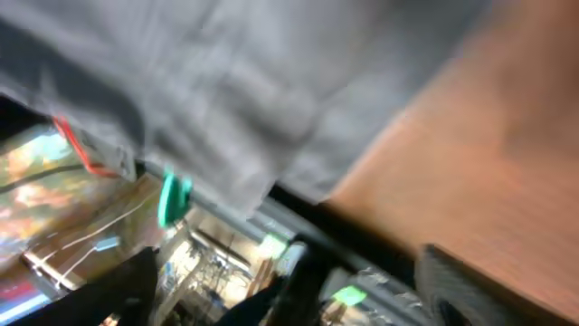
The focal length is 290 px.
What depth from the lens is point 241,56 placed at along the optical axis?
0.415ft

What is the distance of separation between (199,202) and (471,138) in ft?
0.590

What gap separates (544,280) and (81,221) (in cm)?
148.5

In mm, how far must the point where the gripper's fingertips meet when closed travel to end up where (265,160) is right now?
69

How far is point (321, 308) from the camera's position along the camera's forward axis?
18.8 cm

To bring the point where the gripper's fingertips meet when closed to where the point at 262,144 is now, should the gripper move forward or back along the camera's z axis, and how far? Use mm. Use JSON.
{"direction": "forward", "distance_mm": 54}

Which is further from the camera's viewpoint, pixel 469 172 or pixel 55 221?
pixel 55 221

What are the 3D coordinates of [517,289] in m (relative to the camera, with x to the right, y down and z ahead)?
(0.127, 0.070, 0.161)

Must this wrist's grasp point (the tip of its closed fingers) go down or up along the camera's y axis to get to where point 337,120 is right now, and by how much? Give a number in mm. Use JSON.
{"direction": "up", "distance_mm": 53}

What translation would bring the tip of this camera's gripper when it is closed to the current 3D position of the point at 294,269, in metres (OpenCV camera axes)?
(0.005, 0.037, 0.101)

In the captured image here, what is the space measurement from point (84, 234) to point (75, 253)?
0.084 metres

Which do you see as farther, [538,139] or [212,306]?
[212,306]

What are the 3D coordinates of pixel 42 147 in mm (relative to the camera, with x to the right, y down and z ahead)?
(-189, -11, 225)

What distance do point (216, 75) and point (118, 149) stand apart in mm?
109

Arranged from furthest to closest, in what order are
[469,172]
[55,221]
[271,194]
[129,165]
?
[55,221] > [129,165] > [271,194] > [469,172]

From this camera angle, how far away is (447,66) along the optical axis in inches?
4.27

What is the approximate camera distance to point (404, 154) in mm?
141

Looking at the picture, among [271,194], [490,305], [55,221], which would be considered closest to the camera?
[490,305]

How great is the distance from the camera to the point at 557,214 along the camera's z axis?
0.125 metres

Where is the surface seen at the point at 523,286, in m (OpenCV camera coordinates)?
(0.128, 0.068, 0.158)

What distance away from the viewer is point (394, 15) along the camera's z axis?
105 mm

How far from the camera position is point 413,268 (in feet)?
0.601

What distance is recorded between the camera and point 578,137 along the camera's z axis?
0.105 m

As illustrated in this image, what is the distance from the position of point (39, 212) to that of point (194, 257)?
1.574 m

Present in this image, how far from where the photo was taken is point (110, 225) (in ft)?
4.077

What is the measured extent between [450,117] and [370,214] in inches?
3.01

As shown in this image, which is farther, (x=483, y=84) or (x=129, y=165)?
(x=129, y=165)
